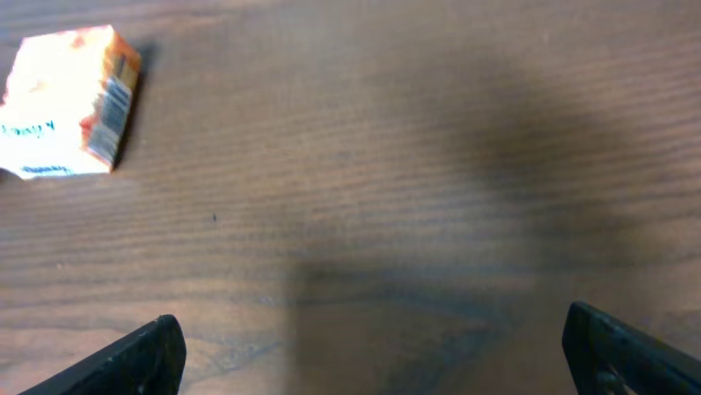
<question>remaining end effector advance to the orange box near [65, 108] (cm)? Digits only.</question>
<answer>9.8</answer>
<question>How much do the fingers need to go left or right to get in line with the orange box (cm)? Digits only. Use signs: + is right.</question>
<answer>-13.7</answer>
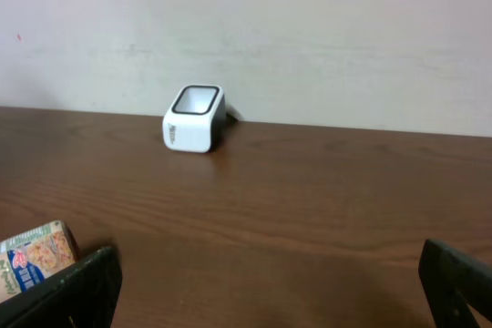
<question>remaining end effector advance to the jar (cm)? Digits only.</question>
<answer>10.9</answer>
<question>How much do the fingers need to go left or right to get in line with the jar (cm)? Digits only. Use signs: + is right.</question>
<answer>-20.1</answer>
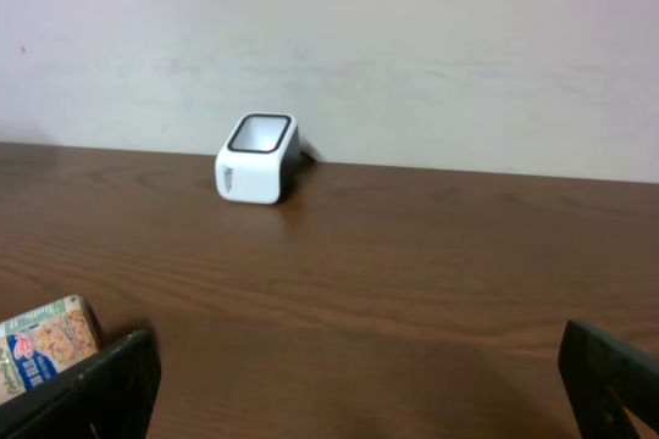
<question>remaining end effector advance to the jar (cm)? Digits only.</question>
<answer>11.4</answer>
<question>How much do the fingers need to go left or right to get in line with the jar (cm)? Digits only. Use signs: + is right.</question>
<answer>-19.7</answer>
